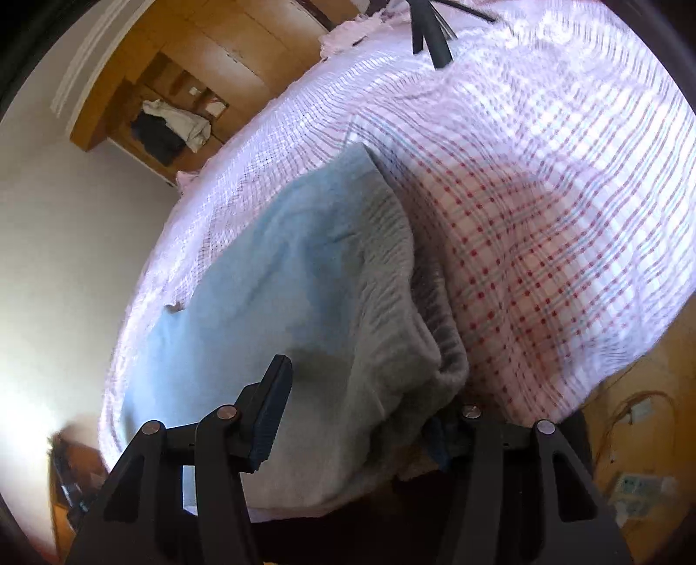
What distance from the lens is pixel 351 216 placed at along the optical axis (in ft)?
0.315

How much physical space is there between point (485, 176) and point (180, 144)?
3.255 meters

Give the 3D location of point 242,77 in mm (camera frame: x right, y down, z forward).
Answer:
(-953, -1924, 1722)

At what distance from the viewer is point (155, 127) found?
198.2 centimetres

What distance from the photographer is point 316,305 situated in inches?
4.14

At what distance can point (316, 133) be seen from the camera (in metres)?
0.205

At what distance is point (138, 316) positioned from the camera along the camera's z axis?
475 mm

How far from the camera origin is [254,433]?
6.6 centimetres

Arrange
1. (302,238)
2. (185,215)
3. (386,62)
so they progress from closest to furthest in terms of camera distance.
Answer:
(302,238), (386,62), (185,215)

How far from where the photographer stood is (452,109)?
0.103 m

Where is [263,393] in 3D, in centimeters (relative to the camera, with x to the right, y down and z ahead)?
(-2.8, 3.6, 8.3)

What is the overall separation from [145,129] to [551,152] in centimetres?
348.1

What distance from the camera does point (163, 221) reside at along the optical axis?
7.606ft

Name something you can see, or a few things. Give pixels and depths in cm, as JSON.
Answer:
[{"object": "waistband", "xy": [405, 304], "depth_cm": 6.8}]

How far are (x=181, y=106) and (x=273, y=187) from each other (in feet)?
10.477

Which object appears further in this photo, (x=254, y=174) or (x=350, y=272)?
(x=254, y=174)

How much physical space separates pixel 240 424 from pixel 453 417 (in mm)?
63

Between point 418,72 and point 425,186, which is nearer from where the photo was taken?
point 425,186
